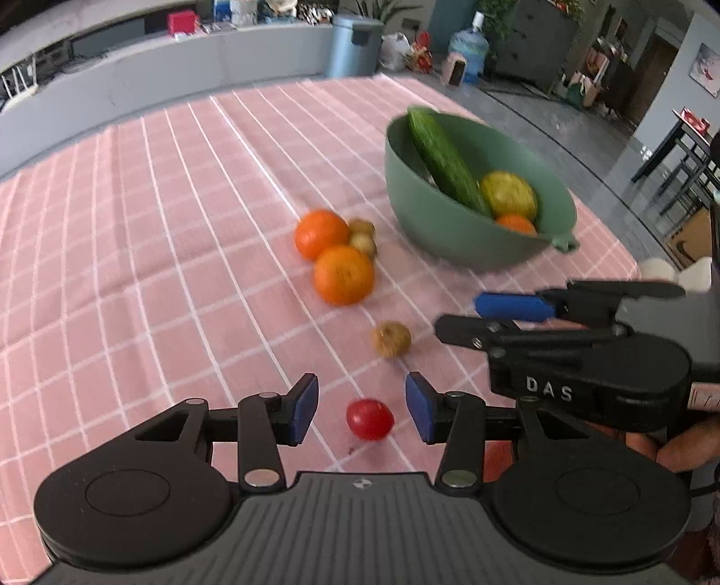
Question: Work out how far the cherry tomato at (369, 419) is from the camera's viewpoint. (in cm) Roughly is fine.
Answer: 19 cm

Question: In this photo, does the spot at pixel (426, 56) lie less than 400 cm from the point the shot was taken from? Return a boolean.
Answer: true

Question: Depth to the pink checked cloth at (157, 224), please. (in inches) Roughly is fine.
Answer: 10 in

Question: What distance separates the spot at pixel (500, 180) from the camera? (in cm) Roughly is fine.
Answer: 30 cm

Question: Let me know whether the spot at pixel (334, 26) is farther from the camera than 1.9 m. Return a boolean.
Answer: false

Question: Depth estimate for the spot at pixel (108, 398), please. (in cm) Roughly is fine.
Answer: 18 cm

